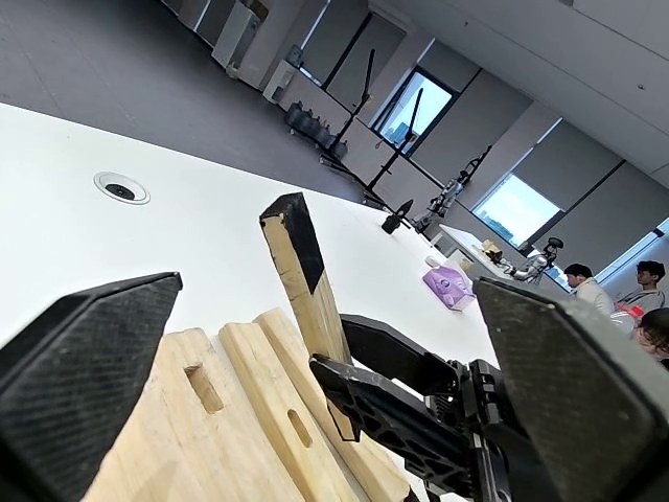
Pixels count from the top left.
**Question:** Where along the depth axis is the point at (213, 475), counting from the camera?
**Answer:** roughly 18.6 cm

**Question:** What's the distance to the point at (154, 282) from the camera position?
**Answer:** roughly 8.8 cm

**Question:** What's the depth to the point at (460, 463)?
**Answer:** roughly 16.9 cm

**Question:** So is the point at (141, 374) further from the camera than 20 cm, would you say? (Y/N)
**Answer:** N

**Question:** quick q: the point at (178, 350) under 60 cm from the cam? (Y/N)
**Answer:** Y

